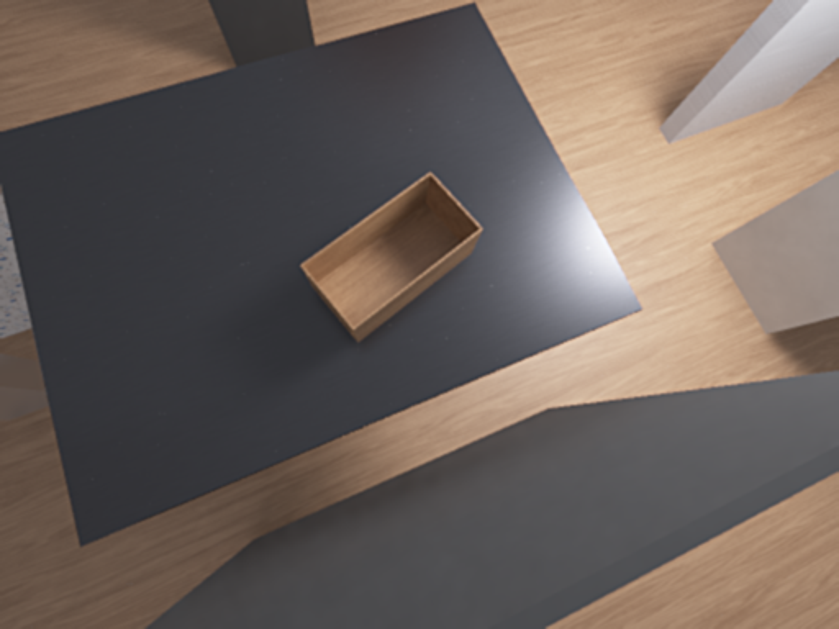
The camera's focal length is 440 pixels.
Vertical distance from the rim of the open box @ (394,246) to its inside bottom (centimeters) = 12.6
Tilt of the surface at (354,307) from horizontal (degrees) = 0
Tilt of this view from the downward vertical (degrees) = 15
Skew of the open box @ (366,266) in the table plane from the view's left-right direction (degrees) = 40
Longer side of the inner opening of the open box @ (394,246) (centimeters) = 33.2
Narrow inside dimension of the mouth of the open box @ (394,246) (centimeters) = 16.2
